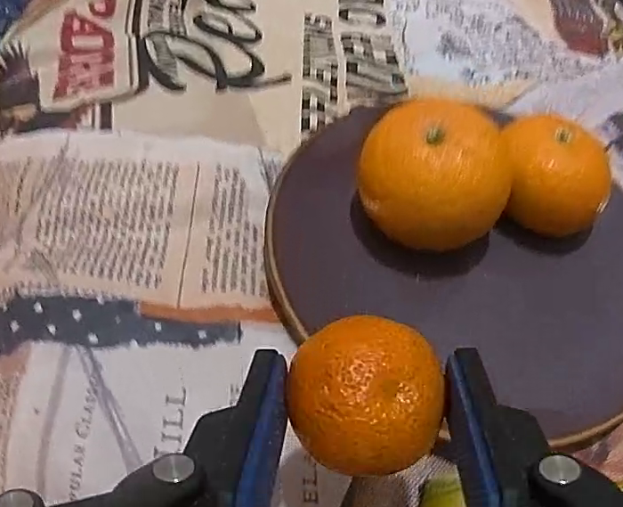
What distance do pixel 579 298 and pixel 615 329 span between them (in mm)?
23

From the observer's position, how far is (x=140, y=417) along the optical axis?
17.7 cm

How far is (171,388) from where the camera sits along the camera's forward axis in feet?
0.613

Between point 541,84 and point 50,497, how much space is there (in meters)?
0.376

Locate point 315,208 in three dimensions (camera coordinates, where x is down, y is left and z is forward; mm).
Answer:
(-20, -2, 242)

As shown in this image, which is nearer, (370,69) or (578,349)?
(578,349)

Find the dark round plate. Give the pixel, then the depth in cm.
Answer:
(547, 357), 21.2 cm

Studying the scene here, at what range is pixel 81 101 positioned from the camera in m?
0.283

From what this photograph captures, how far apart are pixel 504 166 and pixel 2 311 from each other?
0.700 feet

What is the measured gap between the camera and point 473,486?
0.085m

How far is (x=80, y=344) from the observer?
0.190 metres

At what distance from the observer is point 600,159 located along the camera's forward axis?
0.237 m

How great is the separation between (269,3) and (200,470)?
430 millimetres

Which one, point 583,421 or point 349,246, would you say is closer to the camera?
point 583,421

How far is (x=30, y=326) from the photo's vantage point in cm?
18.9

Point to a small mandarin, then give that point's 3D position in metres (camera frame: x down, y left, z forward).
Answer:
(367, 395), at (0.029, -0.011, 0.108)

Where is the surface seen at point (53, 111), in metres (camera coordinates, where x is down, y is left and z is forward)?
(-0.077, 0.146, 0.276)

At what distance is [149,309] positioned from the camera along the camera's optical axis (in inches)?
8.19

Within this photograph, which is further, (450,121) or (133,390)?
(450,121)
